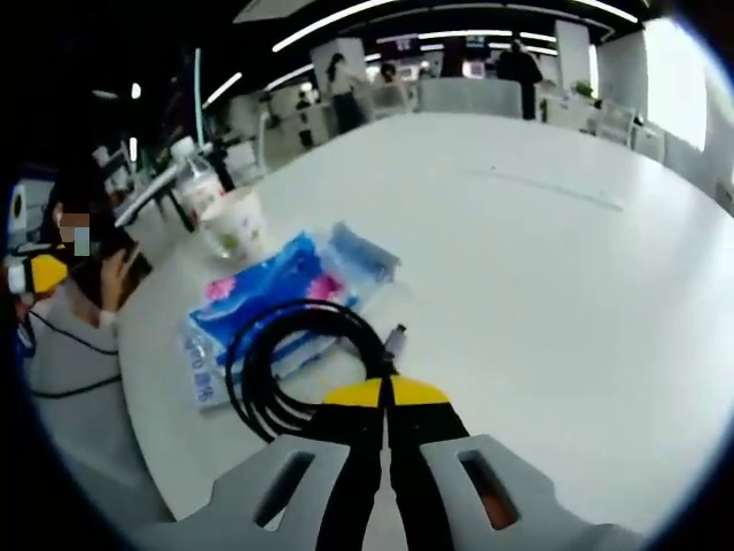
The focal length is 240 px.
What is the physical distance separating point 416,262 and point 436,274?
0.078ft

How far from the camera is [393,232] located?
25.8 centimetres

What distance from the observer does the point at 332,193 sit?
36.6cm

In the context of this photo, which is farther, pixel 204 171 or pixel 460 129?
pixel 460 129

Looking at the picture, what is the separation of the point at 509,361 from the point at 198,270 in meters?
0.394

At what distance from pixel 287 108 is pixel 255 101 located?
2.273 feet

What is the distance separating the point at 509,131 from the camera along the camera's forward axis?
519mm

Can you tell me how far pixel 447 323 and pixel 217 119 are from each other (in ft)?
16.069

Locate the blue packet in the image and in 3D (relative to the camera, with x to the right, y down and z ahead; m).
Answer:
[274, 299], at (-0.082, 0.023, 0.182)

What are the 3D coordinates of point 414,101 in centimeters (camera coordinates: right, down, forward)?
(43.9, -198.3, 234.6)

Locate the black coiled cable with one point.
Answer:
(302, 363)

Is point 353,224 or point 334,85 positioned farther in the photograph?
point 334,85

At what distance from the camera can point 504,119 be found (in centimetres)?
64.4

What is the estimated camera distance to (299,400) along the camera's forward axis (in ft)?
0.467

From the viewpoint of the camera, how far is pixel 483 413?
0.378 feet

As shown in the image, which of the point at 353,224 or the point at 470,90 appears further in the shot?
the point at 470,90

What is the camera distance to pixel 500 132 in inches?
20.02

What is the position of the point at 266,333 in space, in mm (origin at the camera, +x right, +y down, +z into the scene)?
(-78, 45, 156)

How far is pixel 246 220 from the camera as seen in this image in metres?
0.232
